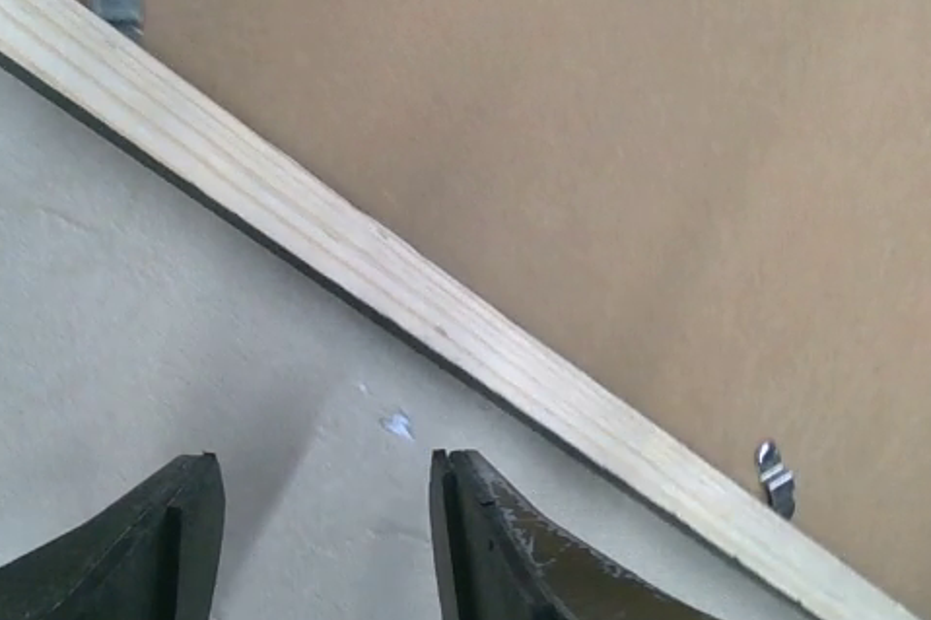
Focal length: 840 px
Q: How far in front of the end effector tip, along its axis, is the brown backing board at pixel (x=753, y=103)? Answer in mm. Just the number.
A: 95
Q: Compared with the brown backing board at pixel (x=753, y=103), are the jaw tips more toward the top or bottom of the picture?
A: bottom
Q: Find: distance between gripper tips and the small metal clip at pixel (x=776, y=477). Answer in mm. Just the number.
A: 129
